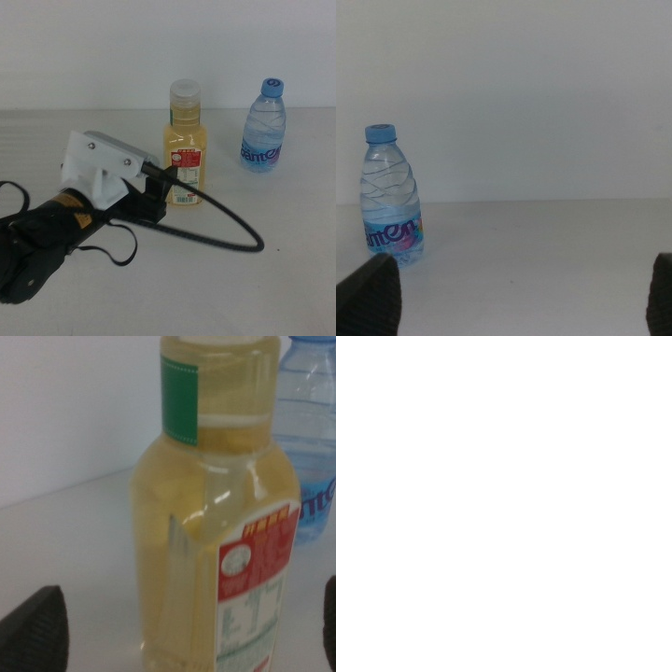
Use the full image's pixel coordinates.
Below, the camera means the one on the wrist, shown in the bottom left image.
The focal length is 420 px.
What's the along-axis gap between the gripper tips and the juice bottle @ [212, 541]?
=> 2.0 inches in the pointing direction.
